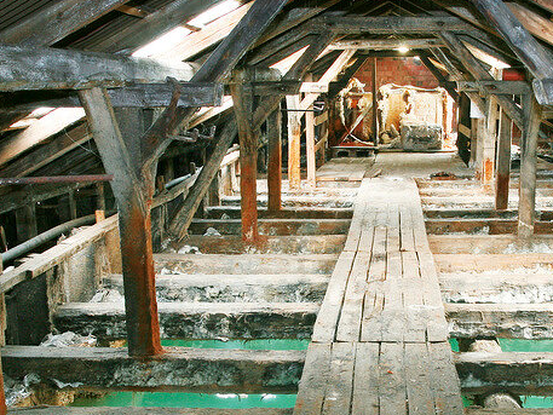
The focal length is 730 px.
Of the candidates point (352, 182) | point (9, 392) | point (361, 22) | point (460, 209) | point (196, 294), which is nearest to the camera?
point (9, 392)

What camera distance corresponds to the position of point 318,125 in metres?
15.9

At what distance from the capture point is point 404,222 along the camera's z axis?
8.03m

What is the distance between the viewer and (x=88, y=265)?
269 inches

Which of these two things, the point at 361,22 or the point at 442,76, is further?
the point at 442,76

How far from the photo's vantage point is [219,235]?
8327 mm

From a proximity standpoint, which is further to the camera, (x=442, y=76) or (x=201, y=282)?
(x=442, y=76)

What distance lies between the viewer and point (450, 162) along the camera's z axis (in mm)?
16085

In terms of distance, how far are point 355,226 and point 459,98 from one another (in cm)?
694

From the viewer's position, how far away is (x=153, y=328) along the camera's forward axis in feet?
15.2

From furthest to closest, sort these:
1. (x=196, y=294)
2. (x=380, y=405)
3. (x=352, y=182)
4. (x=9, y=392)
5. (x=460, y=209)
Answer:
(x=352, y=182)
(x=460, y=209)
(x=196, y=294)
(x=9, y=392)
(x=380, y=405)

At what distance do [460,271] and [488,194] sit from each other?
5095mm

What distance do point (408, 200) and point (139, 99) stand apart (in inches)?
214

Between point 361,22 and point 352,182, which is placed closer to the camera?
point 361,22

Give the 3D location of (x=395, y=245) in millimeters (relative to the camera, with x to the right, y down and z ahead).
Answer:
(1154, 364, 6944)

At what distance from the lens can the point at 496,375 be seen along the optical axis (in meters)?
4.10

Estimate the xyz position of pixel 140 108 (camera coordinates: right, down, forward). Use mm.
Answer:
(-843, -622, 4982)

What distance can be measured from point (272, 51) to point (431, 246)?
2770mm

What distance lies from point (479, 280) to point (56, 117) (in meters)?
3.61

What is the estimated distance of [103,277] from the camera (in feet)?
23.2

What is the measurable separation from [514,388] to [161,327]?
2680 millimetres

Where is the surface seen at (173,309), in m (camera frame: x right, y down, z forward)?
(-0.75, 0.77, 5.58)

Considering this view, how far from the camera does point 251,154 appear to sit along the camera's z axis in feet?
25.6
